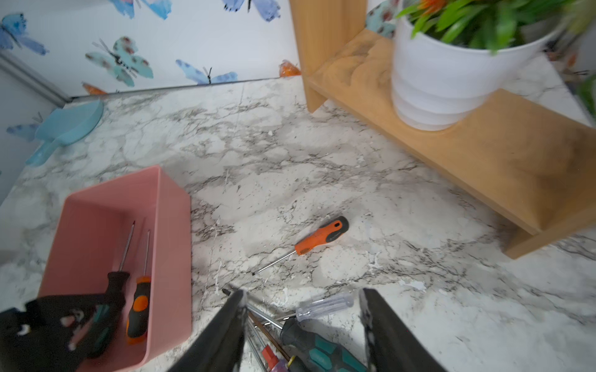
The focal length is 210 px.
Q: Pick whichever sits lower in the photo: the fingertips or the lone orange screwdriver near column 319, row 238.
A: The fingertips.
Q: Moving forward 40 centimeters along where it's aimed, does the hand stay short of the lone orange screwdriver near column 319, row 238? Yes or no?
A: No.
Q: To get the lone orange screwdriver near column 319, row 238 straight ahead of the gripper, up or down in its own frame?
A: Down.
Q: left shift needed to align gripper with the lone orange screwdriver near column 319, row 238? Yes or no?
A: No.
